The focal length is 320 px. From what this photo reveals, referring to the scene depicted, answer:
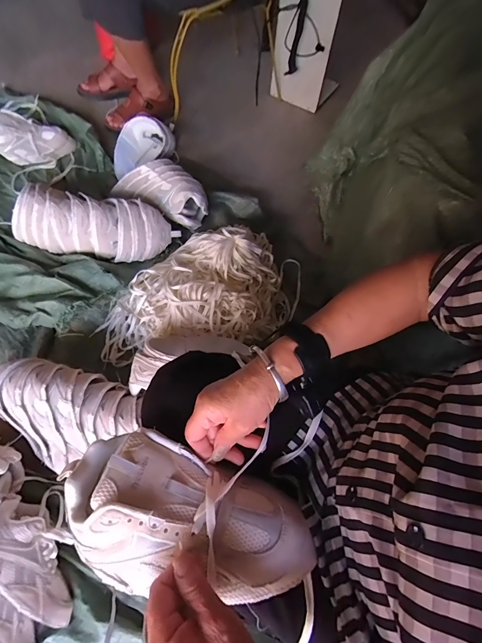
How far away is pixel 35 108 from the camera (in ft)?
4.039

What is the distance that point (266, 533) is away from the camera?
0.311 meters

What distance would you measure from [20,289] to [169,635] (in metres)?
0.814

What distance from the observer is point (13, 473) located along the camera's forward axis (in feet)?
2.147

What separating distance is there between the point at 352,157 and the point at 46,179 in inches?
38.47

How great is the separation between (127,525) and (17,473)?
528 mm

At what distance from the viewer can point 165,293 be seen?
785 millimetres

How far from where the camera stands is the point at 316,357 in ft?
1.090

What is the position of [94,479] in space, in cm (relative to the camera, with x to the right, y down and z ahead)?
(-15.3, 16.5, 33.7)

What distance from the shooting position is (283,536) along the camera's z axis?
0.311m

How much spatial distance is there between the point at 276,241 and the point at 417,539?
3.338ft

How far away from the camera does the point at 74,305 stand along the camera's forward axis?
0.766 m

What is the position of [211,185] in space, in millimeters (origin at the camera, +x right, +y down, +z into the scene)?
(-109, -505, 1199)

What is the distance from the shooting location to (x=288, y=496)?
0.389m

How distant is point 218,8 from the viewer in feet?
3.363

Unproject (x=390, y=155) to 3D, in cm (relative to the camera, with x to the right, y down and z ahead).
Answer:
(27.5, -30.4, 59.3)

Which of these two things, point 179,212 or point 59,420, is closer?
point 59,420

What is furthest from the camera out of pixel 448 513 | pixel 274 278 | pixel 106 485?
pixel 274 278

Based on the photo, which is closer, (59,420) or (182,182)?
(59,420)

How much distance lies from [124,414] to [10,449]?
0.242 m

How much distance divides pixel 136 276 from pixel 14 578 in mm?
652

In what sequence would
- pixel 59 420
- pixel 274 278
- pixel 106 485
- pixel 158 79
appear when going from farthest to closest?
1. pixel 158 79
2. pixel 274 278
3. pixel 59 420
4. pixel 106 485
